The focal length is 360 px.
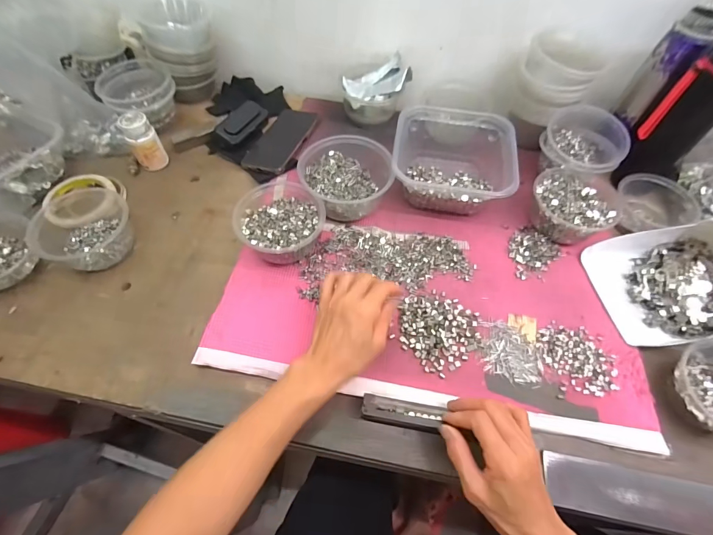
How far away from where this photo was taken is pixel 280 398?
34.5 centimetres

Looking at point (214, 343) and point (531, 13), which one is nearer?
point (214, 343)

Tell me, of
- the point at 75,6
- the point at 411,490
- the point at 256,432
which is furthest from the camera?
the point at 411,490

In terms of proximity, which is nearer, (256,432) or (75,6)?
(256,432)

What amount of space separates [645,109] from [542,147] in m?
0.17

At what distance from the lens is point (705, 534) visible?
0.34 meters

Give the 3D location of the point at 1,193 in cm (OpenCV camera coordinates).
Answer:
(-50.5, -10.5, 51.6)

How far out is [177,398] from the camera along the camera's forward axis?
0.41 m

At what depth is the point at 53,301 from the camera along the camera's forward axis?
0.47 meters

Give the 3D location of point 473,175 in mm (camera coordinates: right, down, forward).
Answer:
(190, -150, 589)

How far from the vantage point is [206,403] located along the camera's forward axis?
40.6cm

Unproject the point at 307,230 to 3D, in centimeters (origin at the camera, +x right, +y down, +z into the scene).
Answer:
(-6.3, -4.7, 46.3)

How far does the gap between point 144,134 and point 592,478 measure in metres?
0.72

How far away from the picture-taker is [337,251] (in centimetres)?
50.7

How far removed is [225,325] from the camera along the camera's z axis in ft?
1.46

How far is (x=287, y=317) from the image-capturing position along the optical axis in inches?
17.92

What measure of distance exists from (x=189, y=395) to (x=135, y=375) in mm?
70

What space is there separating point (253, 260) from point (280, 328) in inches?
4.24

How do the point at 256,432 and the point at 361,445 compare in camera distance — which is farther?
the point at 361,445

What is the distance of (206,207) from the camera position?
1.854ft

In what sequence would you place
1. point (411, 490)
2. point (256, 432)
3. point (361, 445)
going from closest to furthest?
point (256, 432)
point (361, 445)
point (411, 490)

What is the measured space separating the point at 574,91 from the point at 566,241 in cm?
22.9

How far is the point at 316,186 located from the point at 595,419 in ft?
1.44
